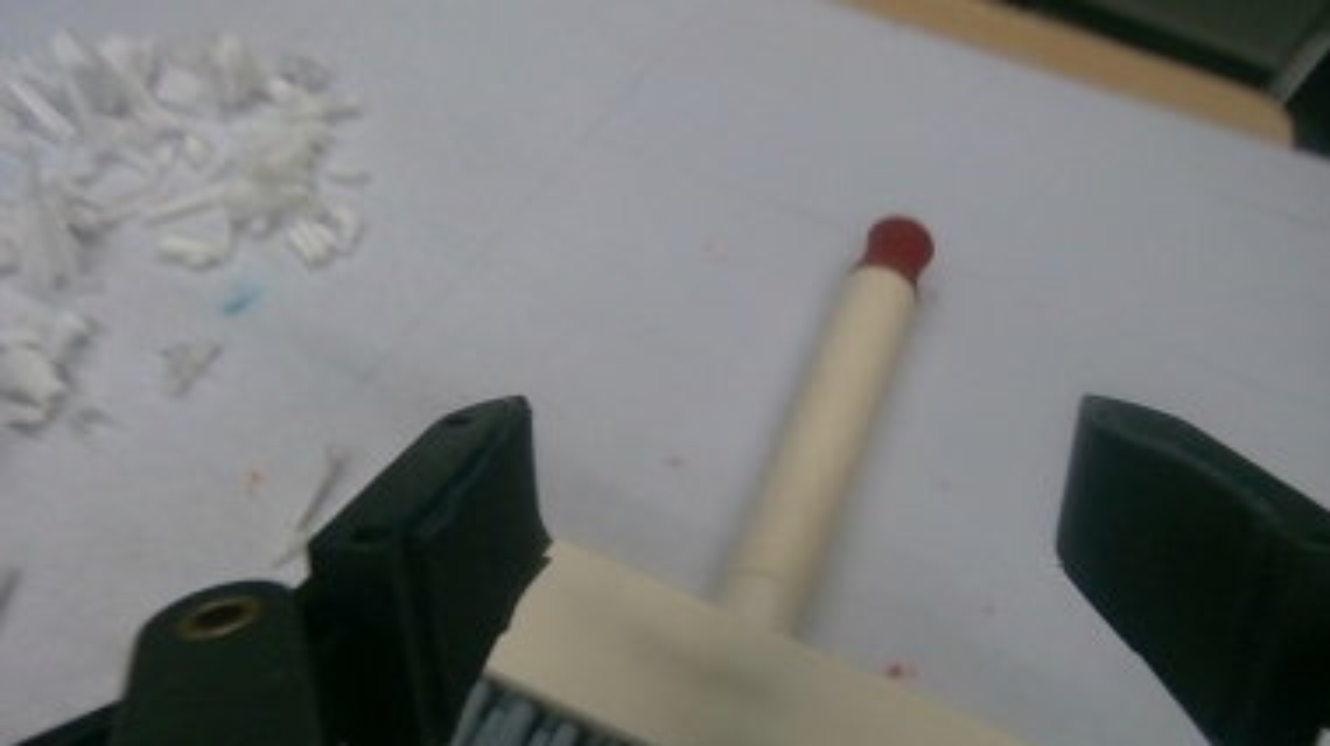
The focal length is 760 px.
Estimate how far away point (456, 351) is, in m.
0.212
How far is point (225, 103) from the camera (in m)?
0.256
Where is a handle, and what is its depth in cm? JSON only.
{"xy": [817, 460], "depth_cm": 20.2}
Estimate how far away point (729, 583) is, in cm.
18.2
